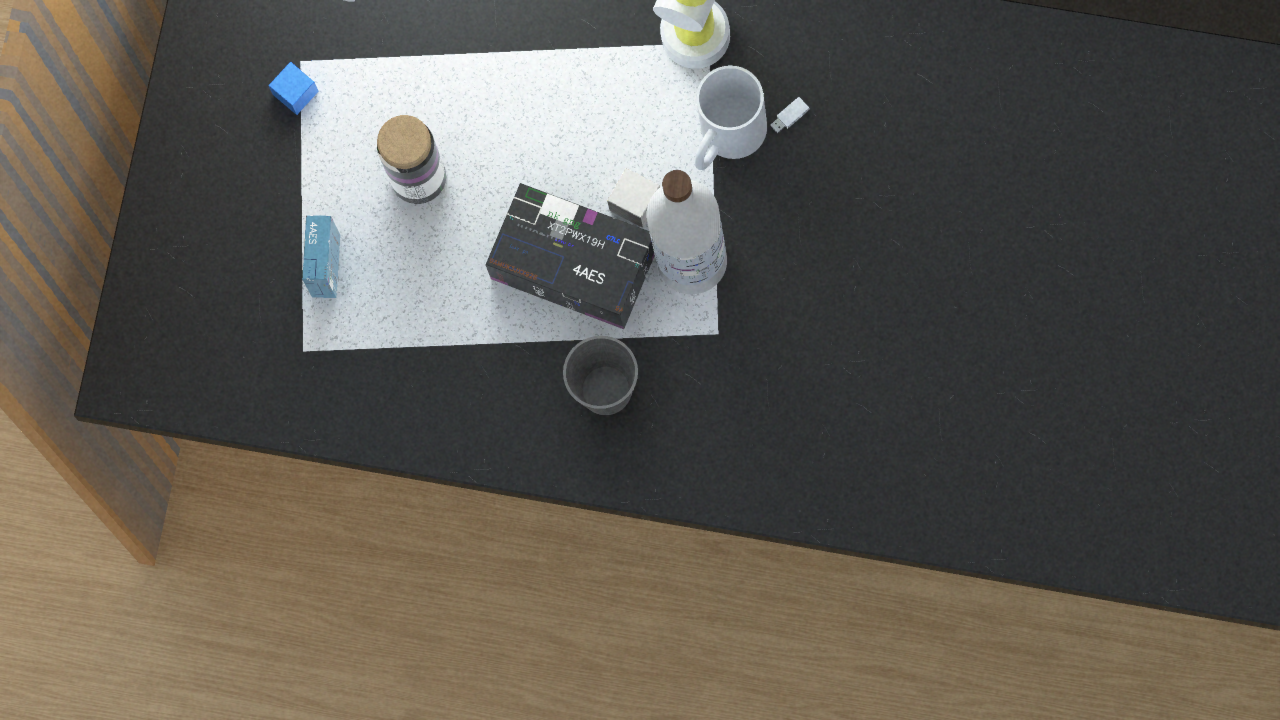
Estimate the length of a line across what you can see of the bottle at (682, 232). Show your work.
Physical span ≈ 7.4 cm
Edge pixels: (651, 238), (721, 225)
Span in pixels = sqrt((721 - 651)^2 + (238 - 225)^2) = 71 px
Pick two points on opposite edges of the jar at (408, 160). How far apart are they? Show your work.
Physical span ≈ 6.1 cm
Edge pixels: (385, 170), (437, 148)
Span in pixels = sqrt((437 - 385)^2 + (170 - 148)^2) = 56 px
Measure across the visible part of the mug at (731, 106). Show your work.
Physical span ≈ 10.4 cm
Edge pixels: (731, 66), (731, 158)
Span in pixels = 158 - 66 = 92 px
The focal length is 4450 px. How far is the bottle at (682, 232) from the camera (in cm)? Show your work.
Depth = focal length * physical span / span in pixels = 4450 * 7.4 / 71 = 463.8 cm
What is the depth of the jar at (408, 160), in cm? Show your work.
Depth = focal length * physical span / span in pixels = 4450 * 6.1 / 56 = 484.7 cm
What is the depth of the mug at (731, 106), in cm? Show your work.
Depth = focal length * physical span / span in pixels = 4450 * 10.4 / 92 = 503.0 cm
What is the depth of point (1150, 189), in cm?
480.5
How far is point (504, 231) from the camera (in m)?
4.775
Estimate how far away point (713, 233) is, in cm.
463.4
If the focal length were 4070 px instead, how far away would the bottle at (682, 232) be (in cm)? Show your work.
Depth = focal length * physical span / span in pixels = 4070 * 7.4 / 71 = 424.2 cm
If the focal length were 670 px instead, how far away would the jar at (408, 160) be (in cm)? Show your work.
Depth = focal length * physical span / span in pixels = 670 * 6.1 / 56 = 73.0 cm
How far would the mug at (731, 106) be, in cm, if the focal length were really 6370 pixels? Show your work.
Depth = focal length * physical span / span in pixels = 6370 * 10.4 / 92 = 720.1 cm
